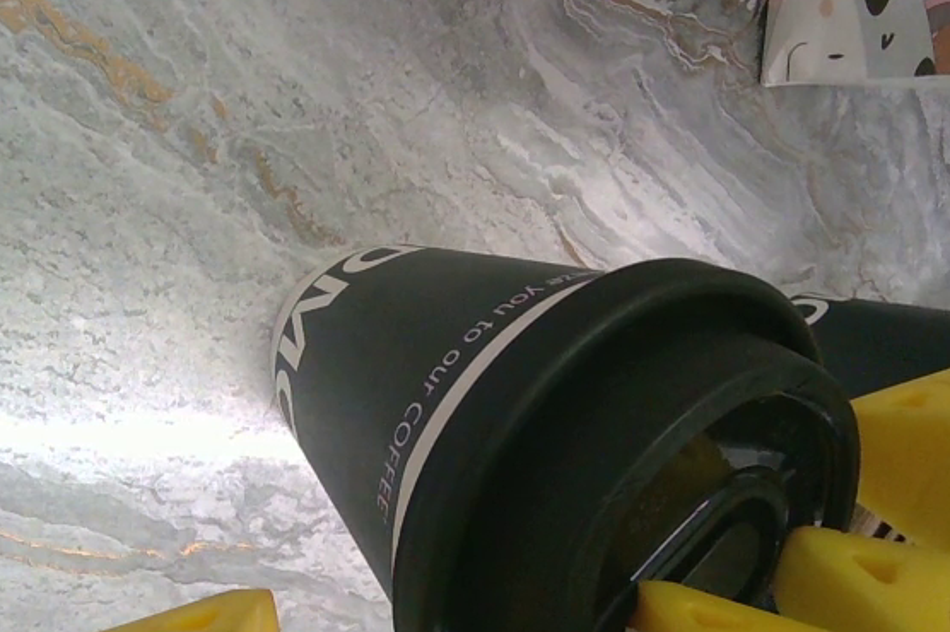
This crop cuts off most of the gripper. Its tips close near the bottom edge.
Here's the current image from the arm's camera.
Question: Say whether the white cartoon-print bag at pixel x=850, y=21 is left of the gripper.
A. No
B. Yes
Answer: A

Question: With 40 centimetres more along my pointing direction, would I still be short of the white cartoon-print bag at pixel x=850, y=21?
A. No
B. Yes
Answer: A

